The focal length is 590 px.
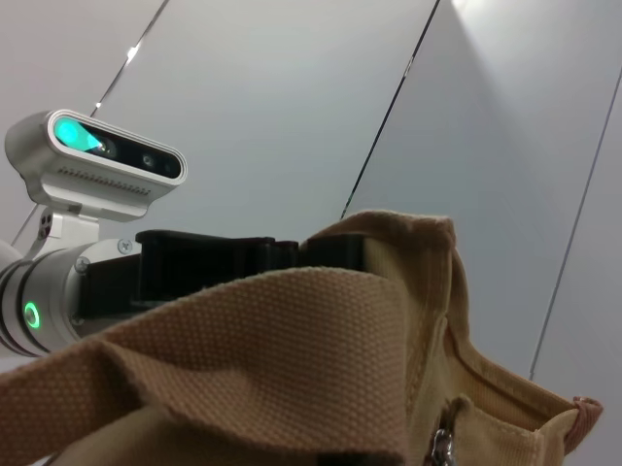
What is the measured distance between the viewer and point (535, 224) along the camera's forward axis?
2.137 ft

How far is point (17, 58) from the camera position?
0.717 meters

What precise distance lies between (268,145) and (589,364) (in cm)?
51.4

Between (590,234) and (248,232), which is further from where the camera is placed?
(248,232)

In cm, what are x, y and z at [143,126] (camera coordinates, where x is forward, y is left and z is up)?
(76.8, 22.6, 13.9)

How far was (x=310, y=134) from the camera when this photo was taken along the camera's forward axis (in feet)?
2.921

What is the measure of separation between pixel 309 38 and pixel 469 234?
1.311 ft

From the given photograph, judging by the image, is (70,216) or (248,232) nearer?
(70,216)

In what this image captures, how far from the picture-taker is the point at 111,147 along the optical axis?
311mm

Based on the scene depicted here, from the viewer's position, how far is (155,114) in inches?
30.85

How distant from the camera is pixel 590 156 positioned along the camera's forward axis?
649mm

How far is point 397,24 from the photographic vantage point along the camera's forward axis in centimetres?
97.6

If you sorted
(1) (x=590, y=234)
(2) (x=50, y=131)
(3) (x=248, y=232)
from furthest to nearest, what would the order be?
(3) (x=248, y=232) > (1) (x=590, y=234) > (2) (x=50, y=131)

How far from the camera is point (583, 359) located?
0.540 metres

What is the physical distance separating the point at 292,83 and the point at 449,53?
257 mm

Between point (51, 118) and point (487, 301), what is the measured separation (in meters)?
0.489

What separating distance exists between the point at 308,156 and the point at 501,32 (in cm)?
33.5

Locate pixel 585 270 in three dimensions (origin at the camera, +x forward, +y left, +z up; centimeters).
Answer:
(58.4, -26.4, -3.6)

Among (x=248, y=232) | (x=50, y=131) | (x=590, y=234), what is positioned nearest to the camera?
(x=50, y=131)

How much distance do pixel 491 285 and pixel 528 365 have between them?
0.104 metres

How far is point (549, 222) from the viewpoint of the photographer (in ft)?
2.100

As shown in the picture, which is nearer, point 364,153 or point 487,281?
point 487,281

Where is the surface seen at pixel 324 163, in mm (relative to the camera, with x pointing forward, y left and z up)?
(901, -11, 108)
